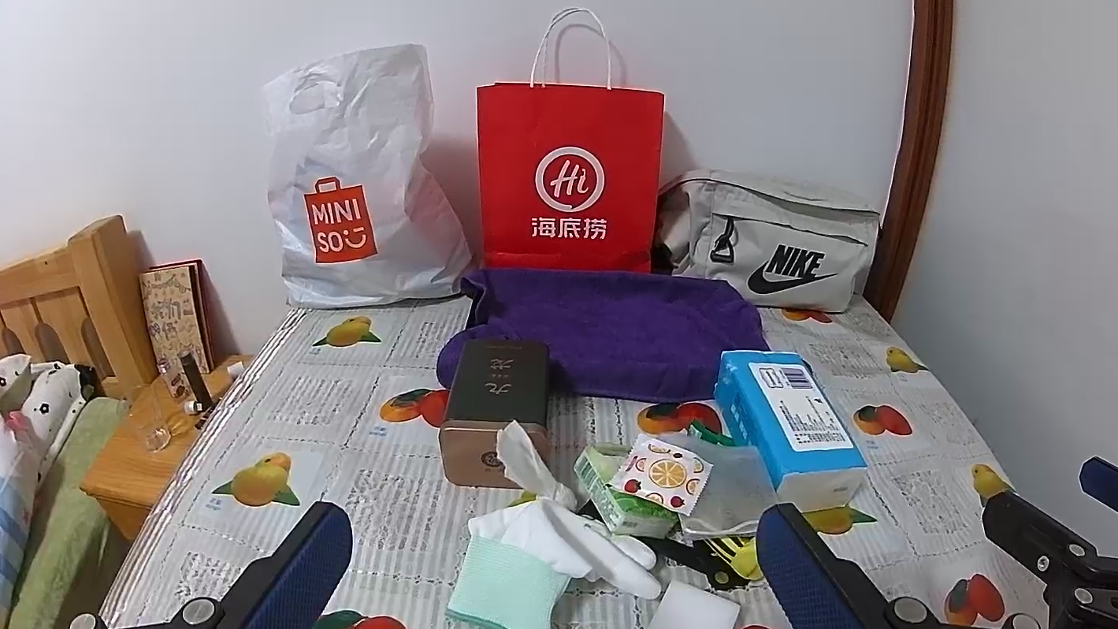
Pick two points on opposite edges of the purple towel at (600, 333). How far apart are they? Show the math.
True size: about 33.9 cm
Edges: (469, 323), (766, 347)
Size in pixels = sqrt((766 - 469)^2 + (347 - 323)^2) = 298 px
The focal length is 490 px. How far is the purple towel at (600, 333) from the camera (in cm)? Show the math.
Depth = focal length * true size / size in pixels = 490 * 33.9 / 298 = 55.7 cm
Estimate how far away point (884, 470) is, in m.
0.396
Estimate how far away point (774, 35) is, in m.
0.553
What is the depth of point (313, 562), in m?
0.086
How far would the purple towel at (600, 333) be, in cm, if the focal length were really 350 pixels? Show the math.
Depth = focal length * true size / size in pixels = 350 * 33.9 / 298 = 39.8 cm
